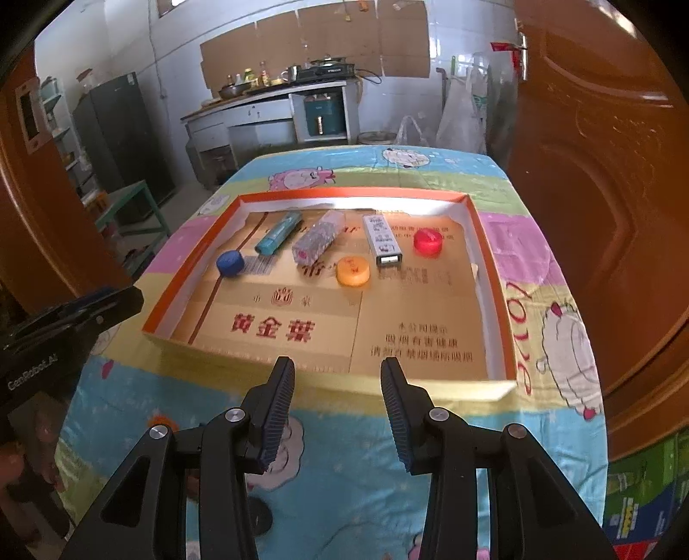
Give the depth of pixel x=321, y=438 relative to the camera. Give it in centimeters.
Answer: Pixel x=321, y=438 sits about 15.6 centimeters away.
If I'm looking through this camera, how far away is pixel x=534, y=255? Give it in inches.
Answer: Looks like 9.5 inches.
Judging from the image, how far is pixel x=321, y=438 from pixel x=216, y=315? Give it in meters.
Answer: ~0.149 meters
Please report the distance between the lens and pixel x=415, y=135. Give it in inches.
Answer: Maybe 40.5 inches.
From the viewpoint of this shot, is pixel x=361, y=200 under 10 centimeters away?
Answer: nope
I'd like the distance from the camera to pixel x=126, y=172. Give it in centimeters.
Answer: Maybe 163.1 centimeters.
